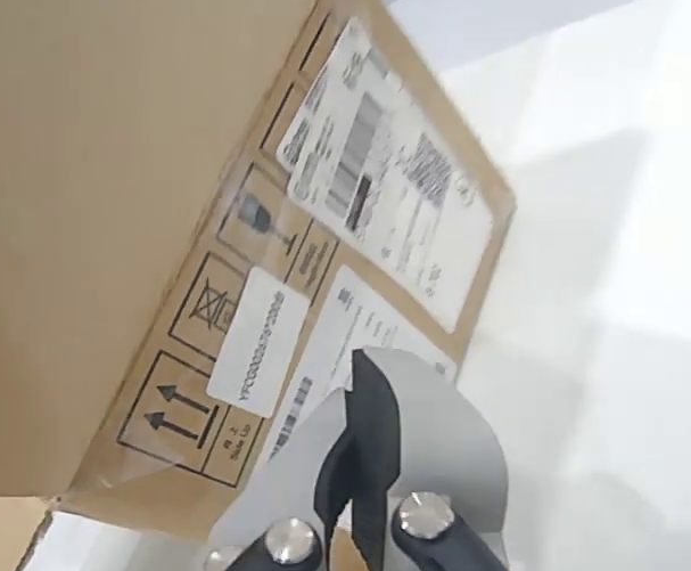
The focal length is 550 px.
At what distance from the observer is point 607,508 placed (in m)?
0.200

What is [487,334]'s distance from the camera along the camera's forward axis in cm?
28.7

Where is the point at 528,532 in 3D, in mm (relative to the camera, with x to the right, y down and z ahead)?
(76, 106, 215)

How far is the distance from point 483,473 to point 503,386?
0.182 m

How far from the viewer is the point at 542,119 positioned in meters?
0.345

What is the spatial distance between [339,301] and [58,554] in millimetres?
438

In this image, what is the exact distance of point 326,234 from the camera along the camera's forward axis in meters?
0.221

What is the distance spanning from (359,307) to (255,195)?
0.065 m

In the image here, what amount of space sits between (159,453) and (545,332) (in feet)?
0.601

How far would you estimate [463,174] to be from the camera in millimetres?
283

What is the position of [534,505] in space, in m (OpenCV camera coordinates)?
(0.079, 0.096, 0.221)

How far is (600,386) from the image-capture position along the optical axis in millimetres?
229

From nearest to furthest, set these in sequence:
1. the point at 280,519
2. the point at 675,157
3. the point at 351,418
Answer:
the point at 280,519 → the point at 351,418 → the point at 675,157

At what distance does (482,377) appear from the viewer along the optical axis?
274 mm

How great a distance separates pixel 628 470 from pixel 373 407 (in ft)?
0.501

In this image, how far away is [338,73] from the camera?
226mm

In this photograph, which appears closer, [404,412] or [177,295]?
[404,412]

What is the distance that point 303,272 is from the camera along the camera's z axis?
0.698ft

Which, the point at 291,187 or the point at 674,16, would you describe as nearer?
the point at 291,187

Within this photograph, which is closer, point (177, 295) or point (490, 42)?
point (177, 295)

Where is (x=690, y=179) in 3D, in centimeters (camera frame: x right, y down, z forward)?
(15.9, -4.9, 25.2)

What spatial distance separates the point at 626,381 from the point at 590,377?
0.016 metres

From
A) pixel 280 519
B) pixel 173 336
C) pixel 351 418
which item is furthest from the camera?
pixel 173 336
